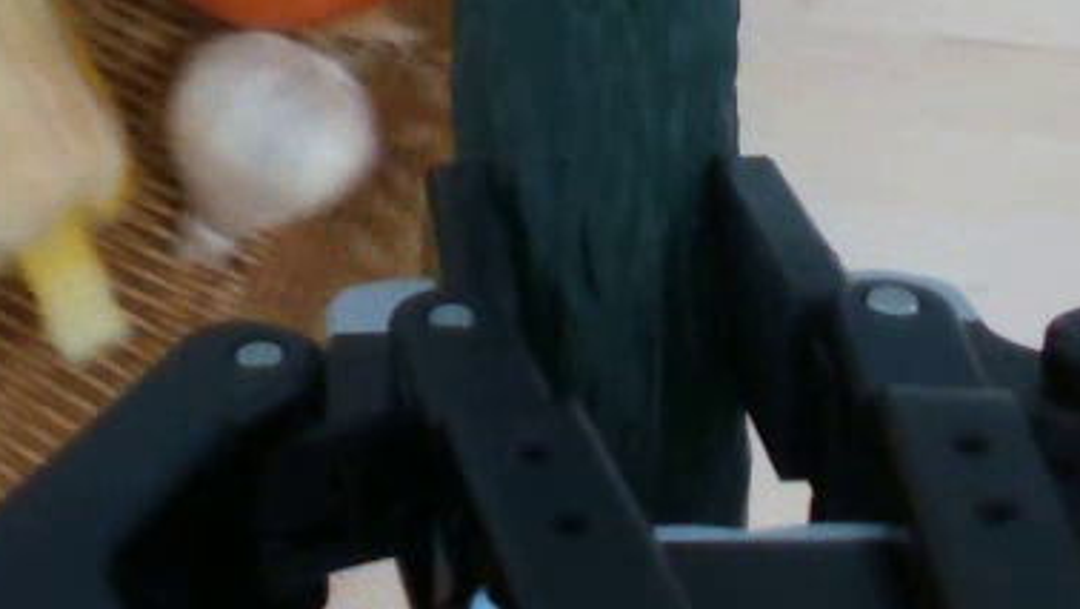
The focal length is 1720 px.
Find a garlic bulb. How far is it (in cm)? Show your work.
Pixel: (272, 121)
Opposite edges: (175, 154), (376, 130)
Size in pixels = sqrt((376 - 175)**2 + (154 - 130)**2) = 202 px
Real size ~ 4.7 cm
Distance = focal length * real size / size in pixels = 1720 * 4.7 / 202 = 40.0 cm
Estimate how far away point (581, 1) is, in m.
0.183
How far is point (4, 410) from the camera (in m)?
0.412
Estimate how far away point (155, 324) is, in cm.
42.1
